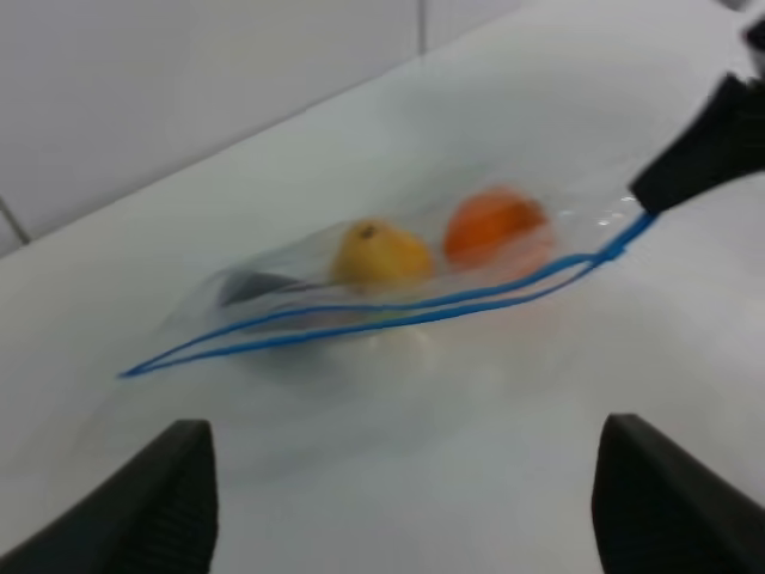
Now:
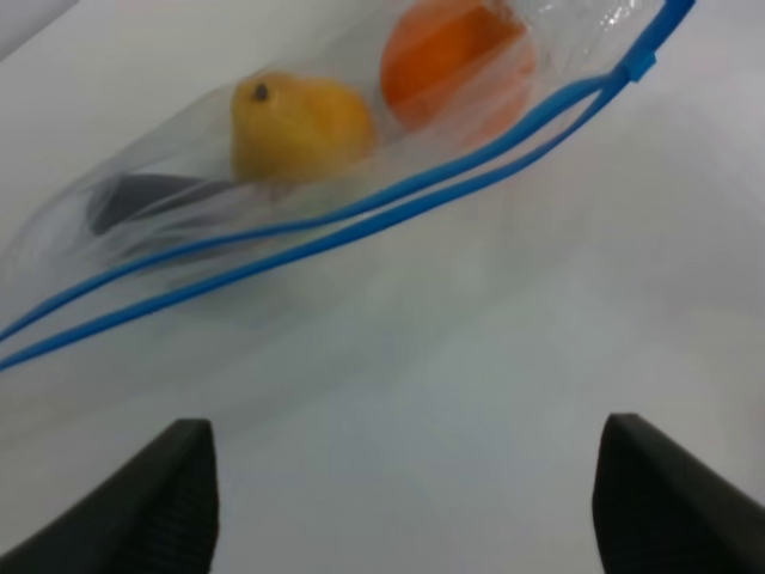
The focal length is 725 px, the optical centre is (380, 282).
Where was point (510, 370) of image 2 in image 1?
[526, 460]
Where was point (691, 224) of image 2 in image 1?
[671, 387]
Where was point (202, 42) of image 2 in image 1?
[333, 194]
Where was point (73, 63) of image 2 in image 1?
[237, 191]
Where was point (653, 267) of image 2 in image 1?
[639, 412]
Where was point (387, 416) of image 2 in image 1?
[433, 475]
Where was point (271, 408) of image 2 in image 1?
[350, 453]
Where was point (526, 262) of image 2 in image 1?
[548, 389]
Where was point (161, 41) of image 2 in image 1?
[304, 188]
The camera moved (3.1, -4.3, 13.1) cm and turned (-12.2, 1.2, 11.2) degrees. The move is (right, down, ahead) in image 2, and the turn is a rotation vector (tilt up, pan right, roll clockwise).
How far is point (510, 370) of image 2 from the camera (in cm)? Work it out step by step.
Match in image 1: (526, 460)
Lens distortion: small
With the camera's turn undone = (526, 460) rotated by (12.2, -1.2, -11.2) degrees = (523, 274)
Parallax in y = 274 - 370 = -96 px
Pixels from centre = 274 - 282 = -8 px
Depth = (focal length · move down - pixels from centre · move ahead) / parallax = (725 · (-4.3) - (-8) · 13.1) / (-96) = (-3117.5 - (-104.8)) / (-96) = -3012.7 / (-96) = 31.4 cm
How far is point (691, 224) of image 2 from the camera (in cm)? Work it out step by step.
Match in image 1: (671, 387)
Lens distortion: small
With the camera's turn undone = (671, 387) rotated by (12.2, -1.2, -11.2) degrees = (653, 176)
Parallax in y = 176 - 224 = -48 px
Pixels from centre = 176 - 282 = -106 px
Depth = (focal length · move down - pixels from centre · move ahead) / parallax = (725 · (-4.3) - (-106) · 13.1) / (-48) = (-3117.5 - (-1388.6)) / (-48) = -1728.9 / (-48) = 36.0 cm
